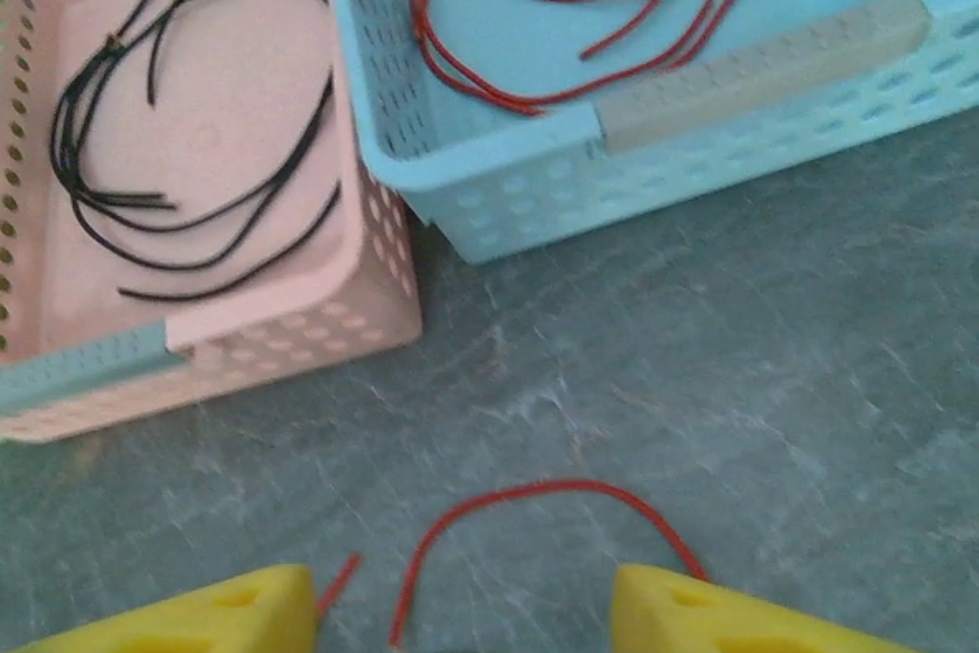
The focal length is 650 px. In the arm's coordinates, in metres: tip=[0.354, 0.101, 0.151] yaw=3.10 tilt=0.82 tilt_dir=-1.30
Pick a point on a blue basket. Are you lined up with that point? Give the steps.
Blue basket: at (838, 56)
Spot straight below the gripper: (589, 578)
Offset right in the image ≈ 0.079 m
Offset up in the image ≈ 0.122 m
Image right, in the arm's axes = (cos(yaw), sin(yaw)) = (cos(3.10), sin(3.10)) = (-0.999, 0.042)
Image up, in the arm's axes = (-sin(yaw), cos(yaw)) = (-0.042, -0.999)
Move = offset right × image right + offset up × image up = 0.079 × (-0.999, 0.042) + 0.122 × (-0.042, -0.999) = (-0.084, -0.119) m
Target = tip + move = (0.354, 0.101) + (-0.084, -0.119) = (0.270, -0.018) m
Length of the move = √((-0.084)² + (-0.119)²) = 0.146 m
Lined up (within 0.02 m)? 0.146 ≥ 0.02, so no
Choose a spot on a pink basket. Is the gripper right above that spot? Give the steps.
Pink basket: at (28, 333)
Spot straight below the gripper: (589, 578)
Offset right in the image ≈ -0.255 m
Offset up in the image ≈ 0.109 m
Image right, in the arm's axes = (cos(yaw), sin(yaw)) = (cos(3.10), sin(3.10)) = (-0.999, 0.042)
Image up, in the arm's axes = (-sin(yaw), cos(yaw)) = (-0.042, -0.999)
Move = offset right × image right + offset up × image up = -0.255 × (-0.999, 0.042) + 0.109 × (-0.042, -0.999) = (0.250, -0.120) m
Target = tip + move = (0.354, 0.101) + (0.250, -0.120) = (0.604, -0.019) m
Length of the move = √(0.250² + (-0.120)²) = 0.277 m
Lined up (within 0.02 m)? 0.277 ≥ 0.02, so no
